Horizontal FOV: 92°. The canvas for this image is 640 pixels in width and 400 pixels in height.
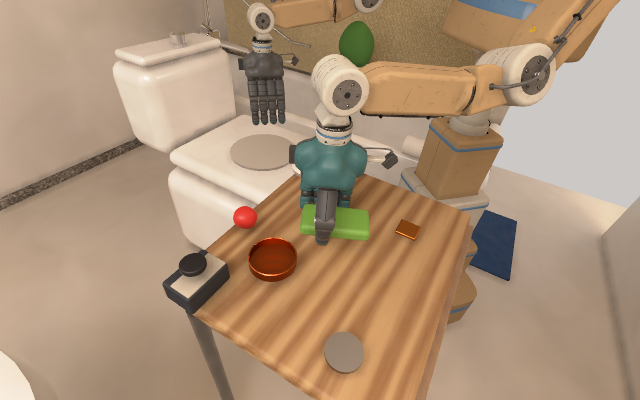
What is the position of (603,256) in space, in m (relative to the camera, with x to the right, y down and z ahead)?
(1.802, 0.359, 1.963)

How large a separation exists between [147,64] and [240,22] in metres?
1.406

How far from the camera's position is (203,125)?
1642mm

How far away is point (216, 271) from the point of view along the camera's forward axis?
22.80 inches

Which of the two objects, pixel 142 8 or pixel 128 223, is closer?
pixel 128 223

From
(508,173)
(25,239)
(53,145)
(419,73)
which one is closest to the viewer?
(419,73)

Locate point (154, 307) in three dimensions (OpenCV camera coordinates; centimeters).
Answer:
(-80.4, 52.2, 150.0)

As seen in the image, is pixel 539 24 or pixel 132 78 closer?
pixel 539 24

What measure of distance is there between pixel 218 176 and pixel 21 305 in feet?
3.750

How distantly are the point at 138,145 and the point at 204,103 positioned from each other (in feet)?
4.316

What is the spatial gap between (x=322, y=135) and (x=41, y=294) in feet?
5.899

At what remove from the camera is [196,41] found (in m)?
1.513

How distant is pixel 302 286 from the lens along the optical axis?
24.74 inches

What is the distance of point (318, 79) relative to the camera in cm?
44.3

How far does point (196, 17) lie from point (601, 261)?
11.350ft

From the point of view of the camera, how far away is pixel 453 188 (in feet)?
3.633

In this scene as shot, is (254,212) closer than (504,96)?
No

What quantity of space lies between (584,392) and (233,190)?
1.757 metres

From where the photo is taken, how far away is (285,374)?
509mm

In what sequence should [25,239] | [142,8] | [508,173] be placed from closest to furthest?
[25,239] → [142,8] → [508,173]

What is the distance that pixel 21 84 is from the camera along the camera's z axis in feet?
5.899

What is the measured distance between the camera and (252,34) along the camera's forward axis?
243.9 centimetres

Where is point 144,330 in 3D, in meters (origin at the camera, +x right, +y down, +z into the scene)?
(-0.803, 0.597, 1.413)
